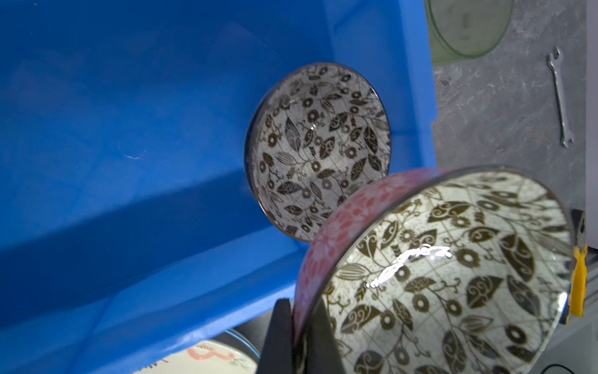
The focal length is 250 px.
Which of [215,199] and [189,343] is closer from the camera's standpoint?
[189,343]

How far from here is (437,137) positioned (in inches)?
11.89

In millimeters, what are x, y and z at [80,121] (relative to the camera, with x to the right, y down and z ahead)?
(-171, -48, 190)

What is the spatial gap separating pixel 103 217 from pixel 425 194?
0.240m

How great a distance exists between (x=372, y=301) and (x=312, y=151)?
125 mm

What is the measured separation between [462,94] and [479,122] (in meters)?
0.043

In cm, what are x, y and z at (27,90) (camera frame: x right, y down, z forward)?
(-20.1, -6.7, 17.7)

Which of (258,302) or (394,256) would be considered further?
(258,302)

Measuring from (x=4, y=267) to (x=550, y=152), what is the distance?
2.061ft

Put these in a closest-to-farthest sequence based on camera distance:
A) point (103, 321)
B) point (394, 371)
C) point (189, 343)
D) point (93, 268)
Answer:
point (394, 371) < point (189, 343) < point (103, 321) < point (93, 268)

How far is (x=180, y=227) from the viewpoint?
0.742ft

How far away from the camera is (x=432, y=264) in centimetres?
13.9

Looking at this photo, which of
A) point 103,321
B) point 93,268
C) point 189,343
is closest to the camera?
point 189,343

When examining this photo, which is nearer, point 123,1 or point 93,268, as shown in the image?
point 123,1

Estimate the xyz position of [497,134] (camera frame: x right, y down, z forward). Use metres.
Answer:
(0.261, -0.065, 0.331)

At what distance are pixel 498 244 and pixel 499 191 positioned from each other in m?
0.031

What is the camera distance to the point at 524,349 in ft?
0.391

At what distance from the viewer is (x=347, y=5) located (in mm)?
201

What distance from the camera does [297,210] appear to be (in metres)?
0.208

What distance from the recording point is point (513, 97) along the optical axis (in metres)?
0.329

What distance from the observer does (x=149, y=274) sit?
0.733 feet

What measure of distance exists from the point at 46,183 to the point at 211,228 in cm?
12.8

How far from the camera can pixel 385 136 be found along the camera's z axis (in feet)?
0.653
